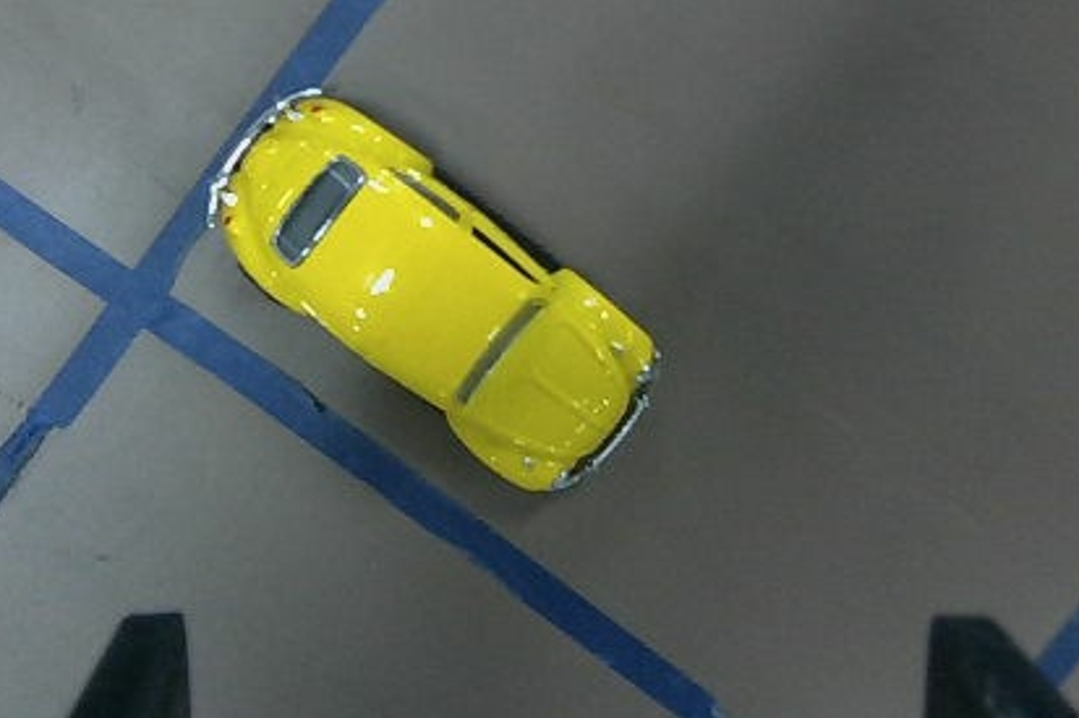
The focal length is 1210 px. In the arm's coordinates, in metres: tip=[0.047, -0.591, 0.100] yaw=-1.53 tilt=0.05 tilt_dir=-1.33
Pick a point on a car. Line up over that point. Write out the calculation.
Car: at (445, 322)
Going straight down, the gripper lands at: (497, 445)
Offset right in the image ~ -0.010 m
Offset up in the image ~ 0.026 m
Image right, in the arm's axes = (cos(yaw), sin(yaw)) = (cos(-1.53), sin(-1.53)) = (0.041, -0.999)
Image up, in the arm's axes = (-sin(yaw), cos(yaw)) = (0.999, 0.041)
Move = offset right * image right + offset up * image up = -0.010 * (0.041, -0.999) + 0.026 * (0.999, 0.041) = (0.026, 0.011) m
Target = tip + move = (0.047, -0.591) + (0.026, 0.011) = (0.073, -0.580) m
Distance to move = sqrt(0.026**2 + 0.011**2) = 0.028 m
Lined up before the move (within 0.02 m)? 0.028 >= 0.02, so no
